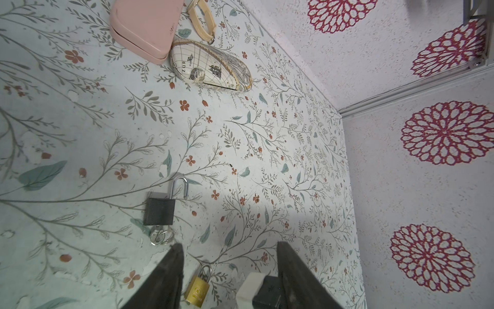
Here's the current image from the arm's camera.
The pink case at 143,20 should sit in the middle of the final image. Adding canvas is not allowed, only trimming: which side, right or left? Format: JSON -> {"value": "right"}
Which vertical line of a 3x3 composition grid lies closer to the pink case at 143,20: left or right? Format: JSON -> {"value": "left"}
